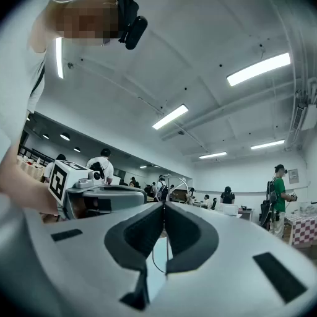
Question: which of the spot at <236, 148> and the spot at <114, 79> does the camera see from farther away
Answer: the spot at <236, 148>

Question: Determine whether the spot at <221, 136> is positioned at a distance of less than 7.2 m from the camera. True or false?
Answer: true

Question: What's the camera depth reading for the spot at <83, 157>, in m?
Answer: about 3.97 m

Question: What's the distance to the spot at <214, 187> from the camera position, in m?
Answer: about 4.08 m

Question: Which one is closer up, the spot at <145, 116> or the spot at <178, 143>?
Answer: the spot at <145, 116>

